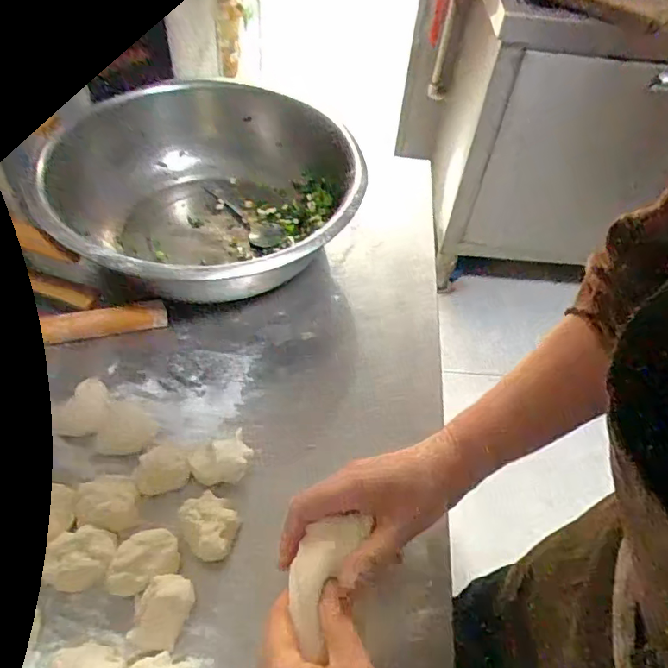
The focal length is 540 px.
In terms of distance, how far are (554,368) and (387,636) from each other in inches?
8.88

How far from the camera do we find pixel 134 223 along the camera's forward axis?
629 mm

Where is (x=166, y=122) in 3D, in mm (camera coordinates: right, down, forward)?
(-202, -254, 655)

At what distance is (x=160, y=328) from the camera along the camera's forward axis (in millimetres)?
545

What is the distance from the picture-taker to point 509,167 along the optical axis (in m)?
1.380

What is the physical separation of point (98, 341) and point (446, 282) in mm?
1288

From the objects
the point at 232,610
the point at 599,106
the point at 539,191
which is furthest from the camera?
the point at 539,191

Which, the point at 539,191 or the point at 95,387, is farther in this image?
the point at 539,191

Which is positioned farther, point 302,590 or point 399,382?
point 399,382

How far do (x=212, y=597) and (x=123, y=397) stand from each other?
0.196 m

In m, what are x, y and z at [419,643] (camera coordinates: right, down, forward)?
(0.061, 0.223, 0.392)

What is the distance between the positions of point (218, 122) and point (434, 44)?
172.8 centimetres

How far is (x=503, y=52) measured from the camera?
1.119 metres

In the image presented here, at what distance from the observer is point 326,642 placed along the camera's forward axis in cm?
30.0

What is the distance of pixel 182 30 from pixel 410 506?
3.791ft

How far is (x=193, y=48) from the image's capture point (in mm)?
1200

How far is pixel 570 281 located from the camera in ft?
5.692

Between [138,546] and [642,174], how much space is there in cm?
155.3

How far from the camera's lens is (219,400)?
51.1 cm

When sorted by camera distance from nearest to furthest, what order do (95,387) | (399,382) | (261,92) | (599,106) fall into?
1. (95,387)
2. (399,382)
3. (261,92)
4. (599,106)

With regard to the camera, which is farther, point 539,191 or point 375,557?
point 539,191

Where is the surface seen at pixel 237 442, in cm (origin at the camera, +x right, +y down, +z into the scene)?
(-8.0, 9.0, 45.3)

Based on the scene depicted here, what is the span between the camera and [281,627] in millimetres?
305
